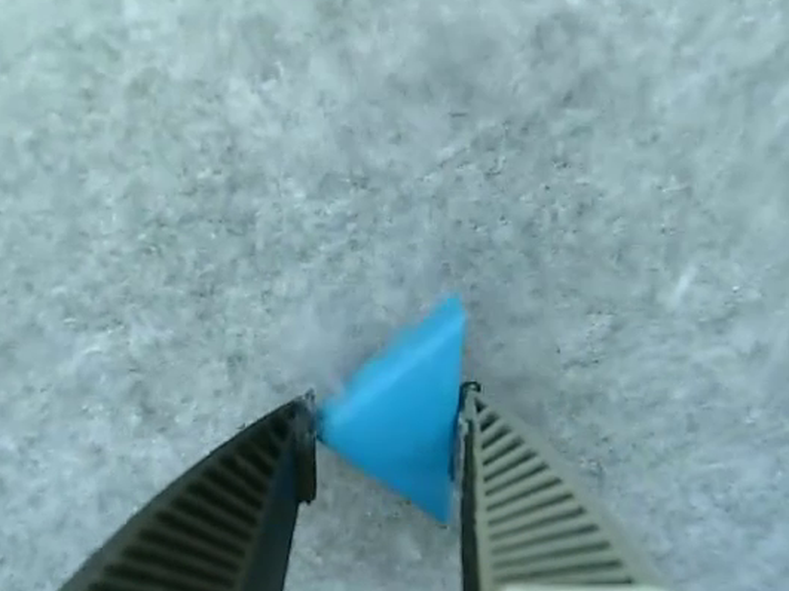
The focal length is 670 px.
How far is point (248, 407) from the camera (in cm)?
14.2
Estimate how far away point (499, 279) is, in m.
0.127
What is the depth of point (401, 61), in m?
0.103
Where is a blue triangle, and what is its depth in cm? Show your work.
Pixel: (401, 412)
Opposite edges: (327, 400), (457, 411)
Span in pixels = √((457 − 327)² + (411 − 400)²) = 130 px
Physical span ≈ 2.6 cm
Depth = focal length × physical span / span in pixels = 670 × 2.6 / 130 = 13.4 cm
